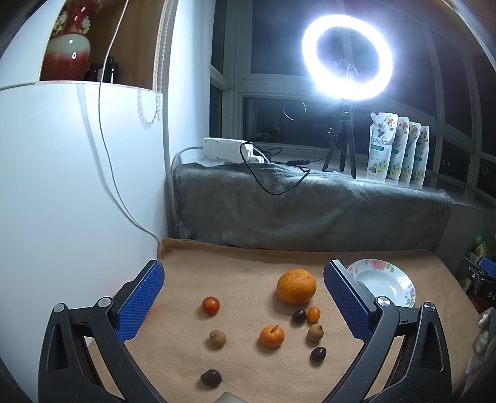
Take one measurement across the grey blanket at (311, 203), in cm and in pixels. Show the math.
Real size ~ 18.4 cm
Endpoints: (307, 251), (314, 171)
Size in pixels = sqrt((314 - 307)**2 + (251 - 171)**2) = 80 px
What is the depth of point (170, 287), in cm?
33.8
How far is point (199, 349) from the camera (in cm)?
22.2
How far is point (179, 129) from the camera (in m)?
0.45
